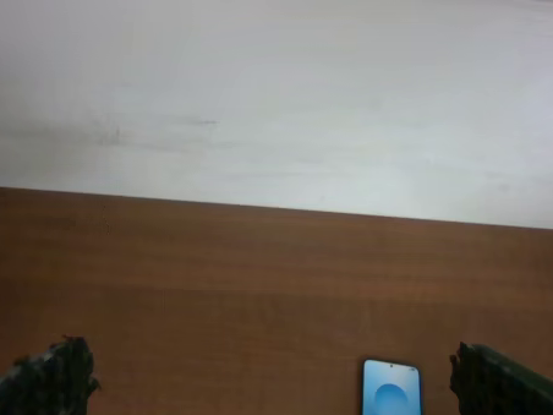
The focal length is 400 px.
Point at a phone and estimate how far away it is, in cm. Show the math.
Position in the image: (392, 380)
Opposite edges: (363, 400), (420, 400)
Apparent span = 420 - 363 = 57 px
Actual span: about 7.2 cm
Distance = focal length * actual span / apparent span = 400 * 7.2 / 57 = 50.5 cm
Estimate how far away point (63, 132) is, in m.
0.523
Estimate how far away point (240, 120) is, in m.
0.499
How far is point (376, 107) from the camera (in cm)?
47.8
